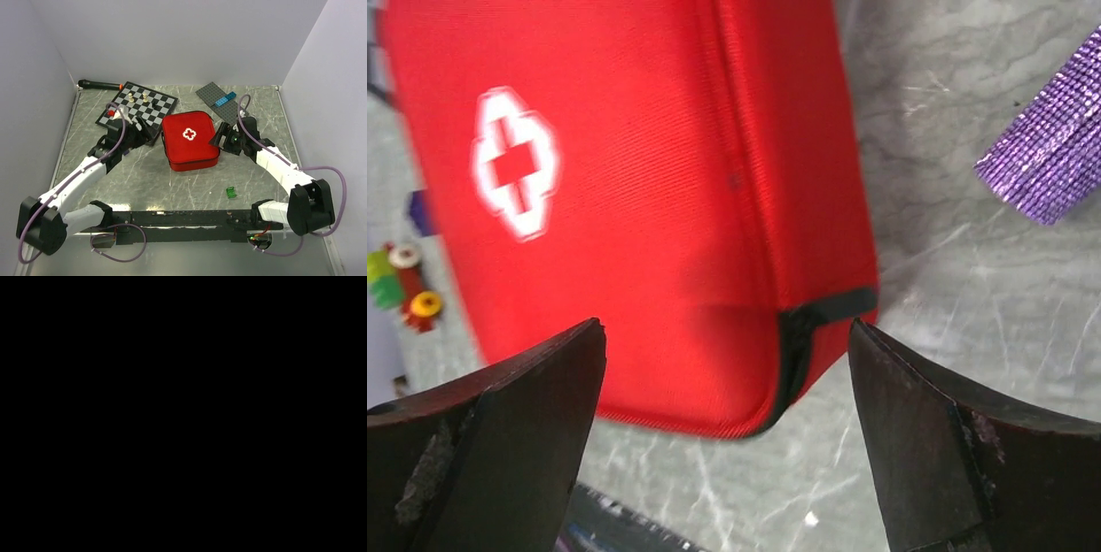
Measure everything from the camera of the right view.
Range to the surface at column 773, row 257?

About 15.3 centimeters

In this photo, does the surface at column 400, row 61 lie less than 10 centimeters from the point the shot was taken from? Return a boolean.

False

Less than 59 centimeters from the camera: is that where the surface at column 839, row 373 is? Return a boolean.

True

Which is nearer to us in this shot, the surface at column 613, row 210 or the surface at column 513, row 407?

The surface at column 513, row 407

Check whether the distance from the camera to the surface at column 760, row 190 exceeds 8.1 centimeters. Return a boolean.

True

